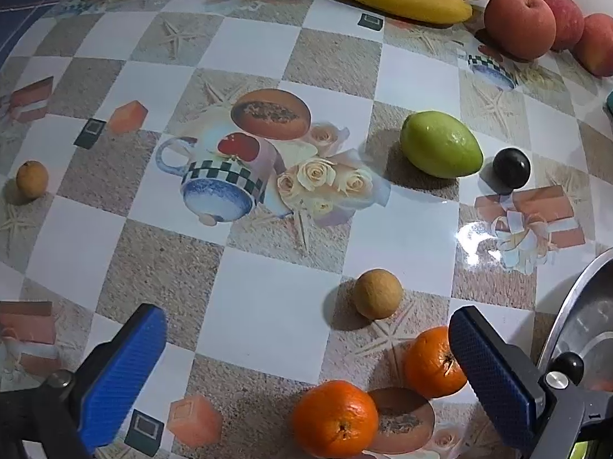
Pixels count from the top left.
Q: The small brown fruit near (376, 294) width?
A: 2.6 centimeters
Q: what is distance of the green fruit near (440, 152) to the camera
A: 18.5 centimeters
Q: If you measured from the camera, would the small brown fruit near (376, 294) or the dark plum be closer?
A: the small brown fruit
